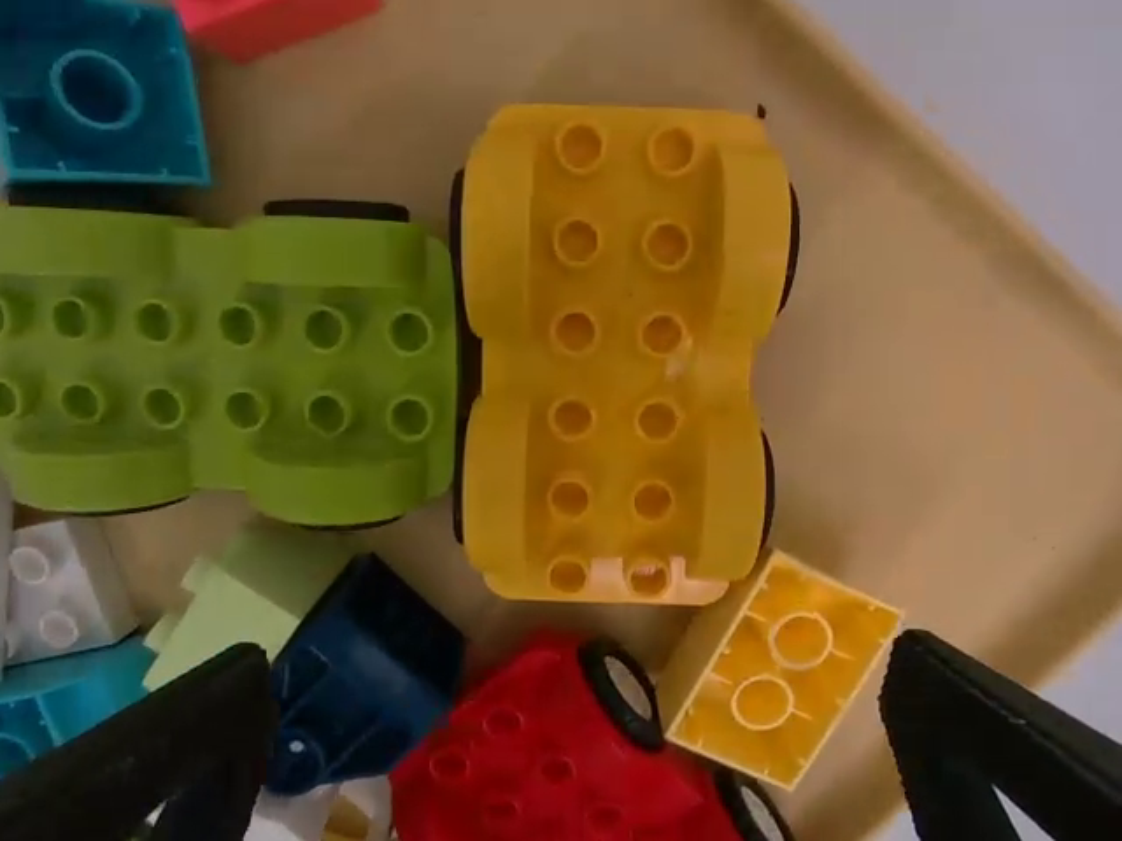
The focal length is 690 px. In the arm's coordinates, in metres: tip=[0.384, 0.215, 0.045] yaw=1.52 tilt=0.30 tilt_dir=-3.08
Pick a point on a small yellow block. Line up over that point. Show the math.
Small yellow block: at (781, 666)
Spot straight below the gripper: (586, 562)
Offset right in the image ≈ 0.040 m
Offset up in the image ≈ -0.024 m
Image right, in the arm's axes = (cos(yaw), sin(yaw)) = (cos(1.52), sin(1.52)) = (0.051, 0.999)
Image up, in the arm's axes = (-sin(yaw), cos(yaw)) = (-0.999, 0.051)
Move = offset right × image right + offset up × image up = 0.040 × (0.051, 0.999) + (-0.024) × (-0.999, 0.051) = (0.026, 0.039) m
New position = tip + move = (0.384, 0.215) + (0.026, 0.039) = (0.410, 0.254) m
Distance to move = √(0.026² + 0.039²) = 0.047 m
Lined up to begin with (within 0.02 m)? 0.047 ≥ 0.02, so no
